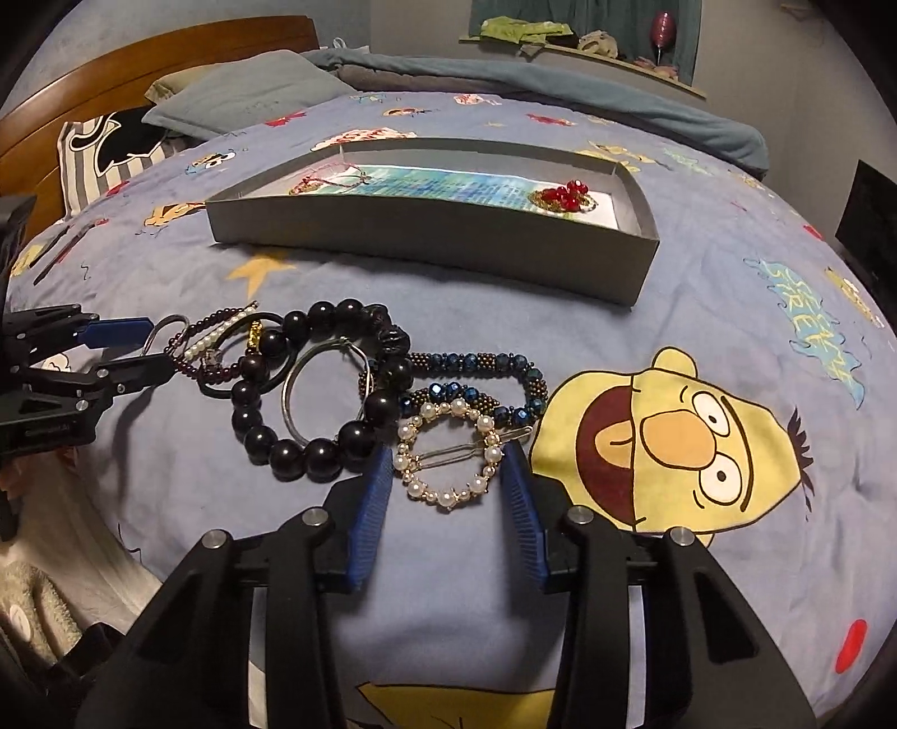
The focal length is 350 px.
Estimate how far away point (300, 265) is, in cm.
18.5
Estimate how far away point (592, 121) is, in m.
0.700
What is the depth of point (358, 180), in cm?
29.1
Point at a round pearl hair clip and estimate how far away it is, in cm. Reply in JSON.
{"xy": [447, 497], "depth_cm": 10.8}
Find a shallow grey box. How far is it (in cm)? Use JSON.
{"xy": [574, 257], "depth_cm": 13.7}
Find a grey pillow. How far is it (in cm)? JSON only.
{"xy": [278, 92], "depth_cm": 70.6}
